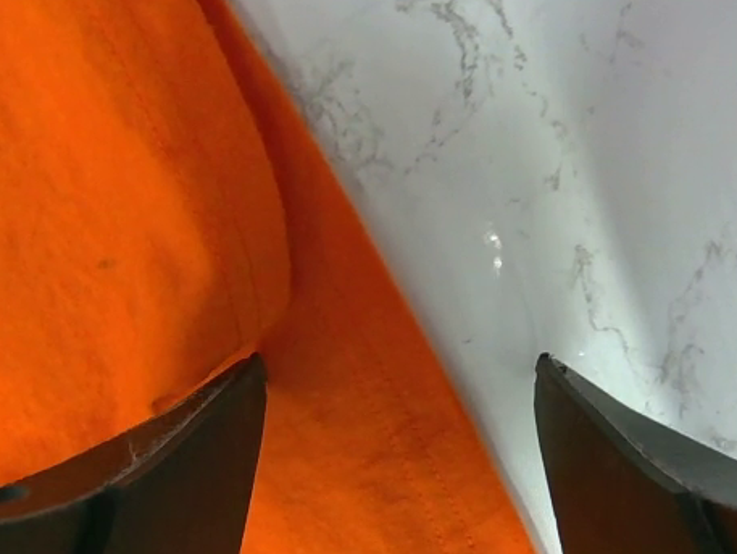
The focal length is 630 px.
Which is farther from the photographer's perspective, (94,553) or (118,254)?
(118,254)

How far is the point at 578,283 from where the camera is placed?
14.8 cm

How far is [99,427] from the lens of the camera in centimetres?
16.1

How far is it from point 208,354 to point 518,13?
0.106 m

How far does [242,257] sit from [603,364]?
9.0 centimetres

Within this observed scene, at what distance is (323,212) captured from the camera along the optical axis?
147 millimetres

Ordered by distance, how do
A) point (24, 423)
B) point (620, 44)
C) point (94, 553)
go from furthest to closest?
1. point (24, 423)
2. point (620, 44)
3. point (94, 553)

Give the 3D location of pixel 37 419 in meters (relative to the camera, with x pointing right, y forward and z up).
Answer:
(-0.082, 0.161, -0.036)

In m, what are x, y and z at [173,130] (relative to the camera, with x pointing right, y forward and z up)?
(-0.042, 0.140, 0.032)

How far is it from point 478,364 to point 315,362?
4.0 centimetres

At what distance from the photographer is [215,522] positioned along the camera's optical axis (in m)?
0.112

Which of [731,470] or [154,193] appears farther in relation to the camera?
[154,193]

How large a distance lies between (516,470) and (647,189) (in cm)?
7.6

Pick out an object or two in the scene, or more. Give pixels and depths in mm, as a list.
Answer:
- shirt (378, 512): 160 mm

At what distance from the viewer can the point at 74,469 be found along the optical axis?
88mm

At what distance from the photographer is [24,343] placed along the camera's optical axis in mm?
158

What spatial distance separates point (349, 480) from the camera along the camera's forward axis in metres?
0.159

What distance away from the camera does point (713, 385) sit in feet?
0.492
